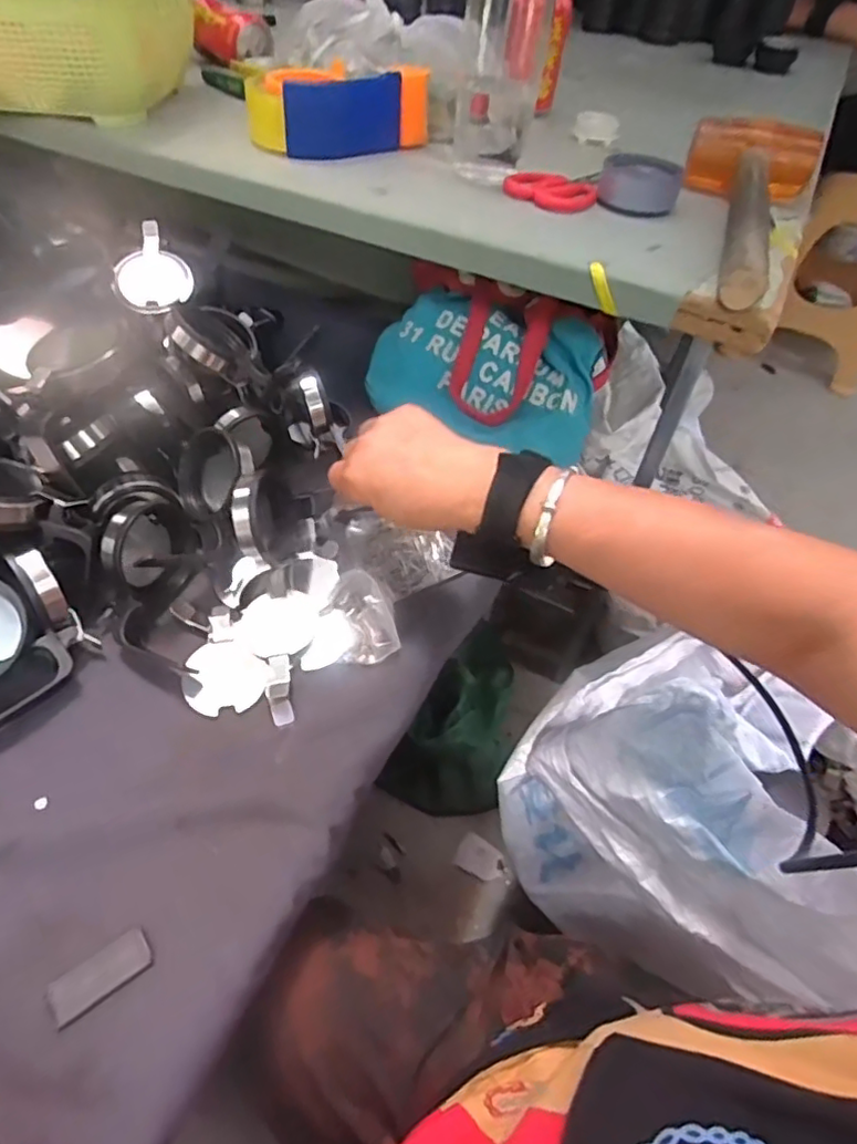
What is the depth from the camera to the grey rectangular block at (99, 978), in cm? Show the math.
Opposite edges: (49, 1009), (148, 940)
Actual span across the view ≈ 6.2 cm
Apparent span = √((148 − 49)² + (1009 − 940)²) = 121 px
Focal length ≈ 660 px
Depth = focal length × actual span ÷ apparent span = 660 × 6.2 ÷ 121 = 33.8 cm
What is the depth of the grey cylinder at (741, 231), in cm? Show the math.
Opposite edges: (757, 151), (739, 312)
Actual span across the view ≈ 12.5 cm
Apparent span = √((757 − 739)² + (312 − 151)²) = 162 px
Depth = focal length × actual span ÷ apparent span = 660 × 12.5 ÷ 162 = 50.9 cm
